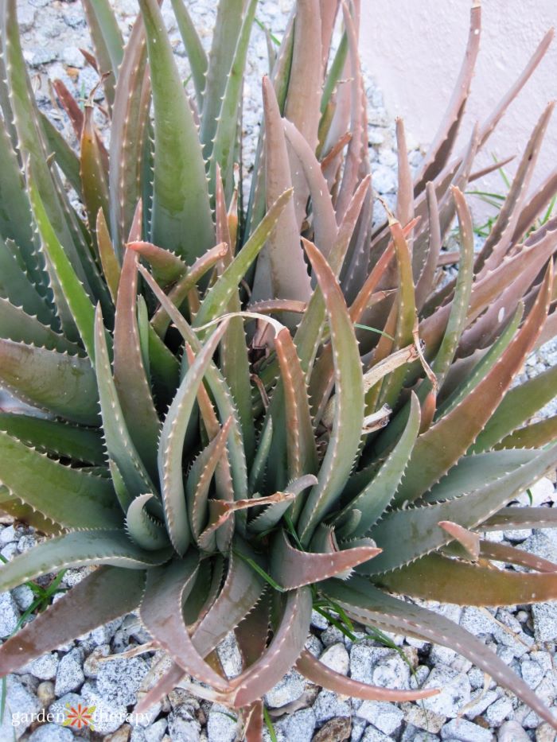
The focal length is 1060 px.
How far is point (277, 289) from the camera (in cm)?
88.8
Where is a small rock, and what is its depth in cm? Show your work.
Pixel: (448, 691)
Edges: (445, 665), (449, 717)
Size in pixels = √((449 − 445)² + (717 − 665)²) = 52 px
True size ≈ 4.6 cm
Distance = focal length × true size ÷ size in pixels = 1060 × 4.6 ÷ 52 = 93.8 cm
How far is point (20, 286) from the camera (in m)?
0.868
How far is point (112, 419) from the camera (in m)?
0.746
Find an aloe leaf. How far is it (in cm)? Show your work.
Pixel: (344, 400)
Edges: (305, 543), (317, 250)
Size in pixels = √((317 − 305)² + (543 − 250)²) = 293 px
True size ≈ 20.2 cm
Distance = focal length × true size ÷ size in pixels = 1060 × 20.2 ÷ 293 = 73.1 cm
